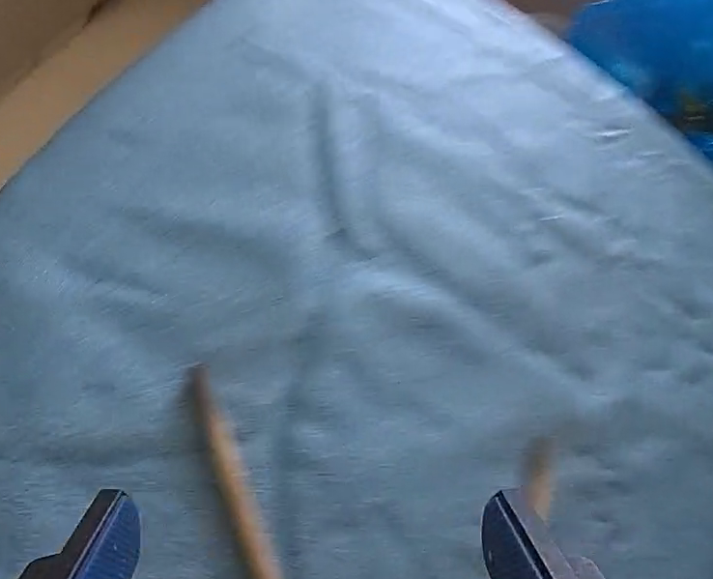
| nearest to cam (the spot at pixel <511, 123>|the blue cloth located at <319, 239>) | The blue cloth located at <319, 239>. |
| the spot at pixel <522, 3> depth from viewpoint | 51.2 inches. |
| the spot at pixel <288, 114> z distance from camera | 11.8 inches. |
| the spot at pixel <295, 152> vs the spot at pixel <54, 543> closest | The spot at pixel <54, 543>. |
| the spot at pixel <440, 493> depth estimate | 9.1 inches. |
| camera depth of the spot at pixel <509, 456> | 9.9 inches. |
